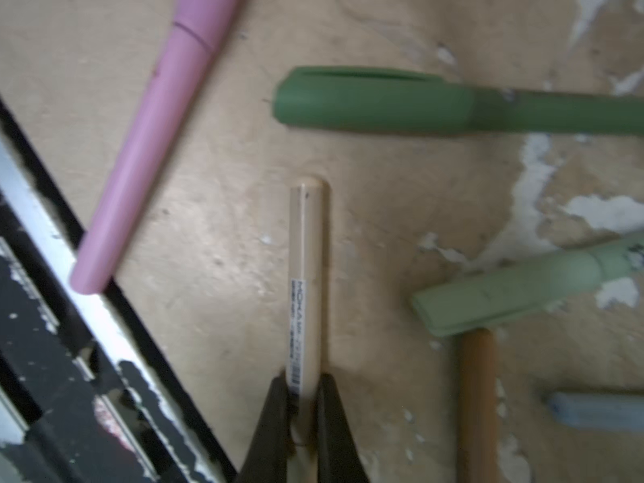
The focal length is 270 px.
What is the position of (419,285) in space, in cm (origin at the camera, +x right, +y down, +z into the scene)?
(3.4, 1.5, 10.0)

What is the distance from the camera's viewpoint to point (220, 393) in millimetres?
95

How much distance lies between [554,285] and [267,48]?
115 millimetres

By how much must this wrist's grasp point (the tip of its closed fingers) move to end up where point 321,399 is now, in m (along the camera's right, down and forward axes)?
(0.010, -0.006, -0.013)

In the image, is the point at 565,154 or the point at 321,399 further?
the point at 565,154

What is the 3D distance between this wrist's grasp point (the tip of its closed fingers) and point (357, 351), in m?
0.03

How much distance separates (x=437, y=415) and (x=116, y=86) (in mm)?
154

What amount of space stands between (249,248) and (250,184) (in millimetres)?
20

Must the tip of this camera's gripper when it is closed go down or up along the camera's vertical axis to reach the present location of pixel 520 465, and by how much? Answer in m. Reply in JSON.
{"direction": "down", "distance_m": 0.031}

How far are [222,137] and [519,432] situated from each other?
0.487 feet

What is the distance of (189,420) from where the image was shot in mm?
96

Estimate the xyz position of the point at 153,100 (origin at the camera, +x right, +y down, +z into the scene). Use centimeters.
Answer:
(-4.9, -3.8, 7.3)

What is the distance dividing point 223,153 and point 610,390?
16.4 cm

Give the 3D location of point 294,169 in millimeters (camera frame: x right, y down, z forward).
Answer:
(-9, -23, 90)

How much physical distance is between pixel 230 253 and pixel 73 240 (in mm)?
53

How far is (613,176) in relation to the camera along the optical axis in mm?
105

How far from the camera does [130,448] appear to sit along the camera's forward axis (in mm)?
93

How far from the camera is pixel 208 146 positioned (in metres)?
0.09

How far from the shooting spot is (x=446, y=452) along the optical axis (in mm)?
108

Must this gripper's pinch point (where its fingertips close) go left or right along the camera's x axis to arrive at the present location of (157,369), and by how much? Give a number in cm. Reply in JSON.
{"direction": "left", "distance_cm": 4.9}

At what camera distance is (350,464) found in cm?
6.2

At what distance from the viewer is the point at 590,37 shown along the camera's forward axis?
9.8 cm

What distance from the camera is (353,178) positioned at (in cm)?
9.3

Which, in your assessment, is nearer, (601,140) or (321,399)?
(321,399)
